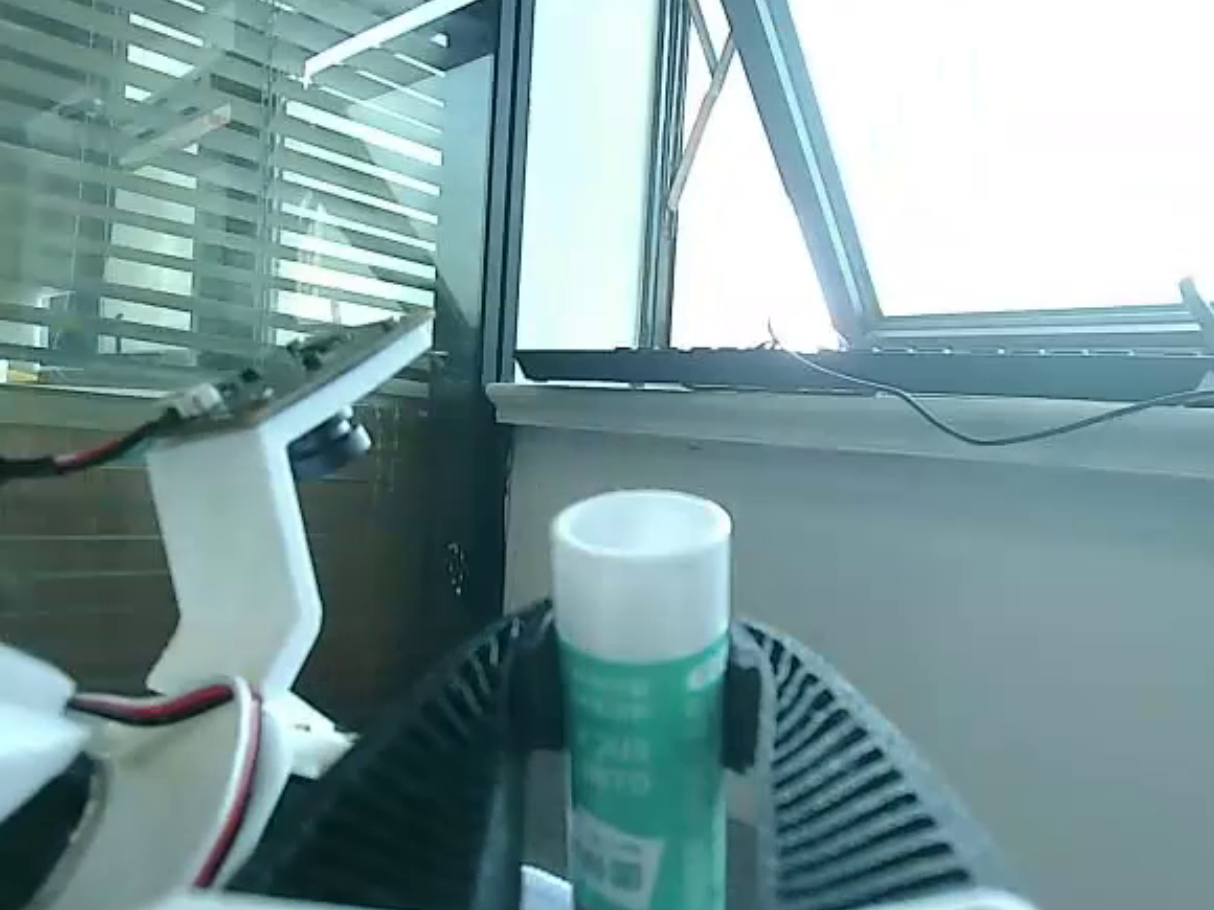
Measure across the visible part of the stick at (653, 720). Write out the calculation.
Actual span ≈ 1.9 cm
Opposite edges: (564, 720), (723, 720)
Apparent span = 723 − 564 = 159 px
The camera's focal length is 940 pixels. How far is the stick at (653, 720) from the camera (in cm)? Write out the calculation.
Distance = focal length × actual span ÷ apparent span = 940 × 1.9 ÷ 159 = 11.2 cm
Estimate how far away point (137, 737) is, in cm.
13.8
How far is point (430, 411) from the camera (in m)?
0.748
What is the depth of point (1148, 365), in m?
0.415
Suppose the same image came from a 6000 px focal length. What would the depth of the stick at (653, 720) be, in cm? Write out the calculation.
Distance = focal length × actual span ÷ apparent span = 6000 × 1.9 ÷ 159 = 71.7 cm
